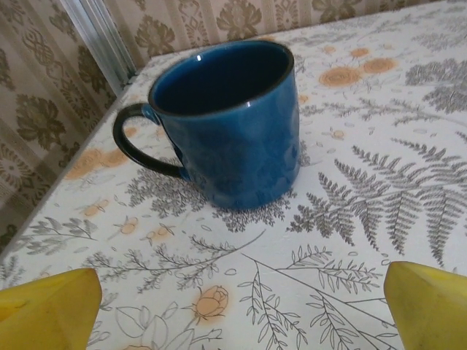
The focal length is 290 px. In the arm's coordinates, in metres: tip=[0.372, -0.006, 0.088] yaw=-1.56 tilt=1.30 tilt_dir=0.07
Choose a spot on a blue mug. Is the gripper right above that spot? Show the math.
Blue mug: pixel (233, 124)
Spot straight below the gripper: (271, 346)
Gap right in the image ≈ 0.001 m
Gap up in the image ≈ 0.075 m
Image right, in the arm's axes = (cos(yaw), sin(yaw)) = (cos(-1.56), sin(-1.56)) = (0.011, -1.000)
Image up, in the arm's axes = (-sin(yaw), cos(yaw)) = (1.000, 0.011)
Move = gap right · image right + gap up · image up = 0.001 · (0.011, -1.000) + 0.075 · (1.000, 0.011) = (0.075, 0.000) m
Goal = tip + move = (0.372, -0.006) + (0.075, 0.000) = (0.447, -0.006) m
Length of the move = √(0.075² + 0.000²) = 0.075 m
Lined up (within 0.02 m)? 0.075 ≥ 0.02, so no
